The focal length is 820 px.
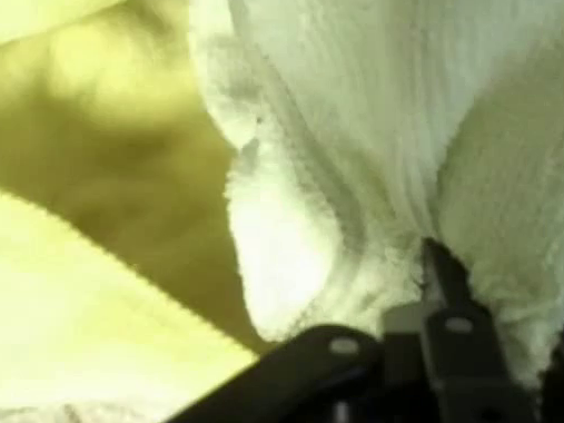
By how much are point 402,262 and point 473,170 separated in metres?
0.021

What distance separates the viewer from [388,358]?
0.126 meters

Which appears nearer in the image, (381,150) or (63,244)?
(381,150)

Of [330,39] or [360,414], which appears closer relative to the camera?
[360,414]

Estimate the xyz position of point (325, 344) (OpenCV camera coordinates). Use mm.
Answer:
(7, 20, 121)

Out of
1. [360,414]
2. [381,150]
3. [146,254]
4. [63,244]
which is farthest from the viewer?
[146,254]

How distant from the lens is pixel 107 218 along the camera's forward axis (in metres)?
0.213

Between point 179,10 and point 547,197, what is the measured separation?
0.136 meters

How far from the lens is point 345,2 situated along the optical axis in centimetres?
13.8

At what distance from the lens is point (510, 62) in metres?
0.132

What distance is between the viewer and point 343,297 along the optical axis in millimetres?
145

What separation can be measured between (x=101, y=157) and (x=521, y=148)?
0.411 feet

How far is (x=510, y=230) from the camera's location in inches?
5.08

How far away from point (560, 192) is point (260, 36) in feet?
0.192

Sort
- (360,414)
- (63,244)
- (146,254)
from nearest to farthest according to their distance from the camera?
(360,414)
(63,244)
(146,254)

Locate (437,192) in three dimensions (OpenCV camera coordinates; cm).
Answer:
(2.7, -0.3, 13.9)

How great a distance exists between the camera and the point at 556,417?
126mm

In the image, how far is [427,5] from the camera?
133 mm

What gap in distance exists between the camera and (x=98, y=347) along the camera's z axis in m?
0.195

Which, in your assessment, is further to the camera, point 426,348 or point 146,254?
point 146,254

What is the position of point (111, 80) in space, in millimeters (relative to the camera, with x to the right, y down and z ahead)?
(-45, -35, 219)

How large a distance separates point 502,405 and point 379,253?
47 millimetres
